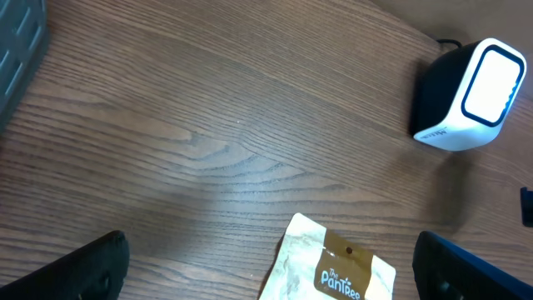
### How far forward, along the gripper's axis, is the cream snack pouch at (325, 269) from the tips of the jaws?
Approximately 13.0 centimeters.

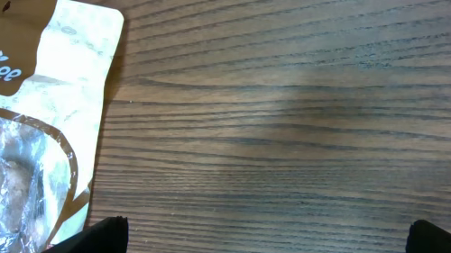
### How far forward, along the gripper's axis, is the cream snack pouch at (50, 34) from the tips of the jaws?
Approximately 10.3 centimeters.

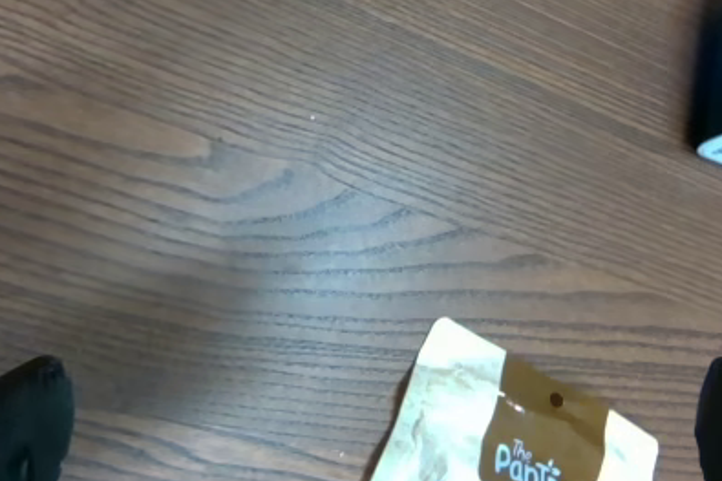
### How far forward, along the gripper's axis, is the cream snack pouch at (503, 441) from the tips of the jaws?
Approximately 13.1 centimeters.

